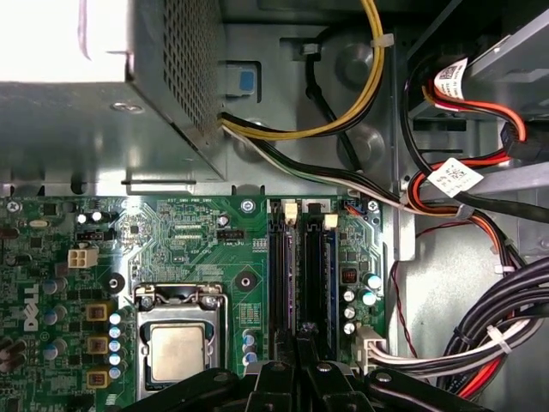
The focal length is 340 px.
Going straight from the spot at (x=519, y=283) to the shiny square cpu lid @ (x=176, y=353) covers 171mm.
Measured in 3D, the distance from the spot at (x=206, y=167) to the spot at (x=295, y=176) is 70mm.
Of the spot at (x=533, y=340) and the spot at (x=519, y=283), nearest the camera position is the spot at (x=519, y=283).
